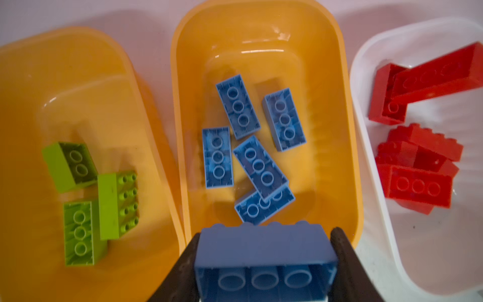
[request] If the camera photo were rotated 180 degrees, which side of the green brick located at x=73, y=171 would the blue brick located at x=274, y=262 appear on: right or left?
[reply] left
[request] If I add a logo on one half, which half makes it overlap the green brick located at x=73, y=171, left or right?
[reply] left
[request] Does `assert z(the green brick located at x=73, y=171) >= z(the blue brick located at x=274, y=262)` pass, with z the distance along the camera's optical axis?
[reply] yes
